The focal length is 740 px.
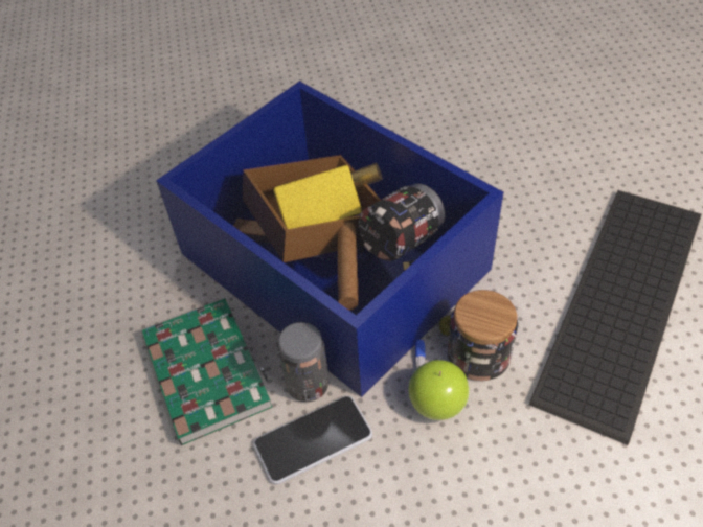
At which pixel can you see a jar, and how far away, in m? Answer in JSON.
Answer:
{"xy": [401, 222], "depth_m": 0.979}

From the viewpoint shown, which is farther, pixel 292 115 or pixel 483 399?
pixel 292 115

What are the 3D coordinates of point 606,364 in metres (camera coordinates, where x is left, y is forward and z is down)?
(-0.346, 1.027, 0.137)

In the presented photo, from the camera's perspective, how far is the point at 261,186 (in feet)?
3.774

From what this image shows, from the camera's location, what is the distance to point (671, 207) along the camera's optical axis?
120.5 cm

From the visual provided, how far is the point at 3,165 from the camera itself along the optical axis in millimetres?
1370

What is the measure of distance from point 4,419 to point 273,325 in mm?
404

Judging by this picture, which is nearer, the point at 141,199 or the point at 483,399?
the point at 483,399

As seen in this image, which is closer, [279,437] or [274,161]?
[279,437]

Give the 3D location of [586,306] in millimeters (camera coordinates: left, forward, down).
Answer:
(-339, 1091, 63)

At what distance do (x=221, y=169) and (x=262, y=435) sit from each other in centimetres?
42.1

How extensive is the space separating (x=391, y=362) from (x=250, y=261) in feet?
0.796

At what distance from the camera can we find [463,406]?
97.3cm

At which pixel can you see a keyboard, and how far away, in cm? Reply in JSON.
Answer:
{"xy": [617, 317], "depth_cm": 107.8}

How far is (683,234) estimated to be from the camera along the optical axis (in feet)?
3.822

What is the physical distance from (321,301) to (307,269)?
254 mm

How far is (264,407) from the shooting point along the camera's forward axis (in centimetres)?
101.8

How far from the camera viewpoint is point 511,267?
1162mm

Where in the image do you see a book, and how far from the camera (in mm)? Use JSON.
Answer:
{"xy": [205, 371], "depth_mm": 1041}

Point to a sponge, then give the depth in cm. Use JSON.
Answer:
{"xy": [318, 199], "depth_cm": 105.7}

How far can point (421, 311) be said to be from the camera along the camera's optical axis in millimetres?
1027
